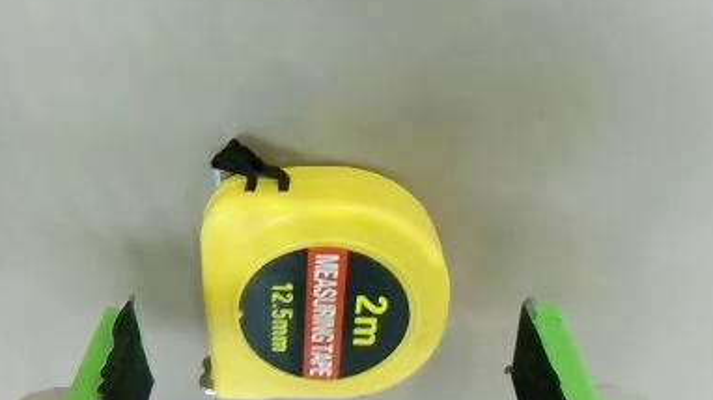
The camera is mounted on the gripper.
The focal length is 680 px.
Q: Would the small yellow-and-black tape measure go between two walls 4cm apart? Write 1 for yes and 0 for no.
A: 0
